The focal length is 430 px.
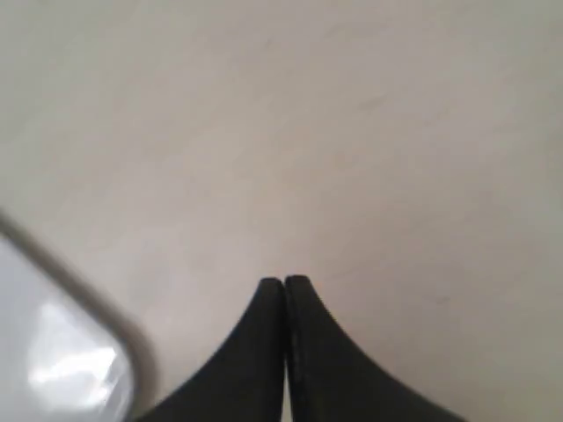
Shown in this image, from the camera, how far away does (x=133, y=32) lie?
0.896 feet

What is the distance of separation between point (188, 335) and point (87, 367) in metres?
0.084

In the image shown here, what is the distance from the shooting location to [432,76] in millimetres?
197

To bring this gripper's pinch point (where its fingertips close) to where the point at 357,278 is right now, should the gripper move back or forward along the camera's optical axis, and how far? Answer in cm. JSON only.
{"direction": "forward", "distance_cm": 8.7}

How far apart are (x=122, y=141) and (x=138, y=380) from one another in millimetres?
146

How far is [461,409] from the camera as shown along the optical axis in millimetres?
187

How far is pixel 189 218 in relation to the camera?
0.820ft

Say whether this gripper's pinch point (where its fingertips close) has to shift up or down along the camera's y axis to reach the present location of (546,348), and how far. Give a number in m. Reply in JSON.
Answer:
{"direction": "down", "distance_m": 0.028}

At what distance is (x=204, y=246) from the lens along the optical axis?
245 millimetres

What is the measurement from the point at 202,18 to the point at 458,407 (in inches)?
9.33

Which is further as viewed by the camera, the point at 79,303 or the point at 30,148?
the point at 30,148

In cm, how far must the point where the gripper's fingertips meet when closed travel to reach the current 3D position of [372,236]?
9.6

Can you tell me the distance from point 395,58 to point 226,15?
100mm

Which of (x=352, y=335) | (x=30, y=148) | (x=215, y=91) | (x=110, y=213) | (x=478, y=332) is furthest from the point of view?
(x=30, y=148)

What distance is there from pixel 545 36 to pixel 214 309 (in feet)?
0.672

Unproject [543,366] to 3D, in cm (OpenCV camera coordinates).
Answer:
(10.5, 6.9, 17.4)

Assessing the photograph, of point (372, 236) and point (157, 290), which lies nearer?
point (372, 236)

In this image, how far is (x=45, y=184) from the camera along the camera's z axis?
302mm

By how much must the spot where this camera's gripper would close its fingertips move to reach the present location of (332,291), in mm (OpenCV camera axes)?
(24, 14, 93)

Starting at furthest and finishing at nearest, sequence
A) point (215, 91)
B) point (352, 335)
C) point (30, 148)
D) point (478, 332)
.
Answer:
1. point (30, 148)
2. point (215, 91)
3. point (352, 335)
4. point (478, 332)

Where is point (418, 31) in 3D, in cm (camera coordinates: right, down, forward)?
(6.4, -7.5, 20.1)

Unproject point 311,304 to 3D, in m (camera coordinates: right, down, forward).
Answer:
(0.007, 0.025, 0.098)

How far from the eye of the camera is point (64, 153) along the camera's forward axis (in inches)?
11.59

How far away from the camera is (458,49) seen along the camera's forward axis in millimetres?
194

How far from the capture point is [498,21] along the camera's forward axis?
0.188 m

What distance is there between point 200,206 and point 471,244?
0.142m

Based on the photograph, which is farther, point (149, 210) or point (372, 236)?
point (149, 210)
